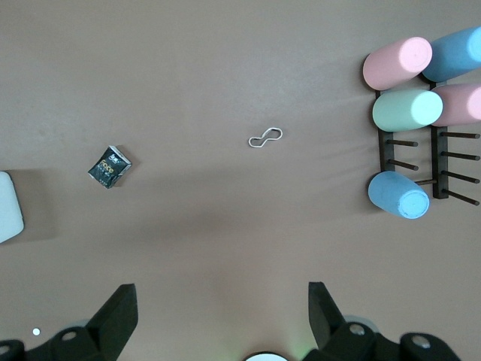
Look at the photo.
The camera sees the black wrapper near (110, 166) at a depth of 57.7 cm.
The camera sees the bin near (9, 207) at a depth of 59.1 cm.
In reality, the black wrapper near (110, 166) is 5.2 cm wide.
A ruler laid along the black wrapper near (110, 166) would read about 7.5 cm.
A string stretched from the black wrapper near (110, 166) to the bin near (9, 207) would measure 23.0 cm.
